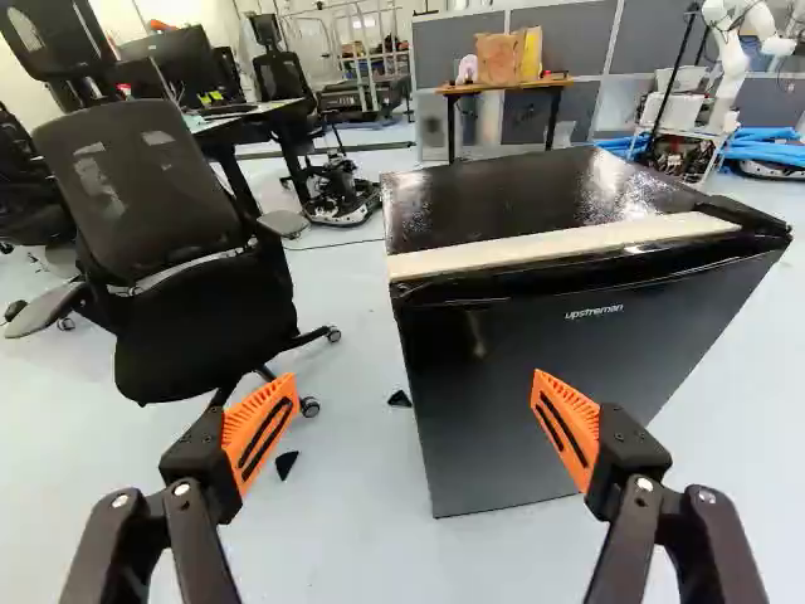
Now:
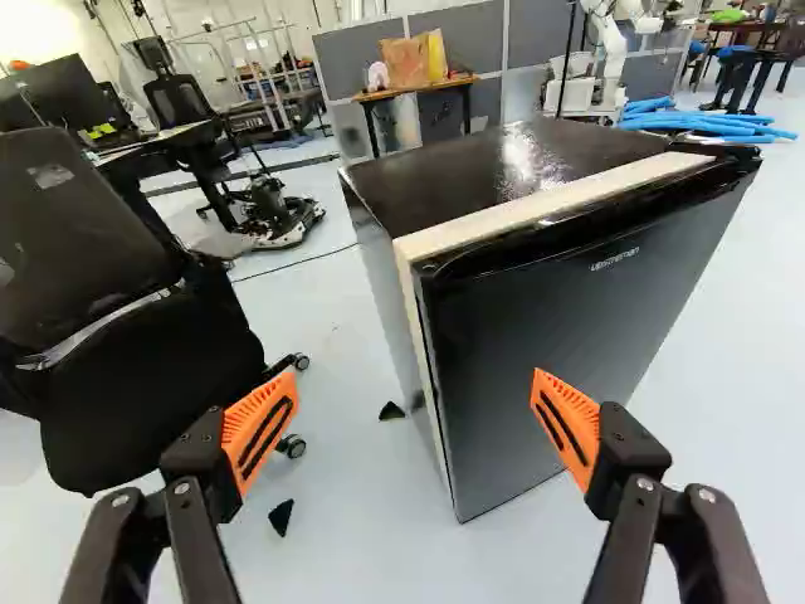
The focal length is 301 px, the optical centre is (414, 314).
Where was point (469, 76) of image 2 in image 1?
[564, 77]
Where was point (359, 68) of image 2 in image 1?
[450, 59]
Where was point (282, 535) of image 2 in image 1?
[283, 479]
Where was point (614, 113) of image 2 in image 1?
[719, 138]
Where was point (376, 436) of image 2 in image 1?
[381, 418]
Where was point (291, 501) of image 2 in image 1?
[296, 452]
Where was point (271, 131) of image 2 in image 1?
[360, 111]
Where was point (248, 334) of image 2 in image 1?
[289, 304]
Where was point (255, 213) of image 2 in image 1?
[327, 190]
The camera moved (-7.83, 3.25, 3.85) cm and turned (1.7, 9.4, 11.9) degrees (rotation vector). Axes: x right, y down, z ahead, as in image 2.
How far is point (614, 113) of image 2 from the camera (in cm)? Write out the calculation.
Same point in image 1: (719, 138)
Lens distortion: too large to triangulate
Depth by eye ≈ 217.3 cm
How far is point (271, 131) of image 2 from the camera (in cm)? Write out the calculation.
Same point in image 1: (360, 111)
Lens distortion: small
With the camera's turn undone = (360, 111) rotated by (-1.7, -9.4, -11.9) degrees = (267, 134)
Disparity in x = 267 − 271 = -4 px, too small to triangulate
Depth by eye ≈ 529.1 cm
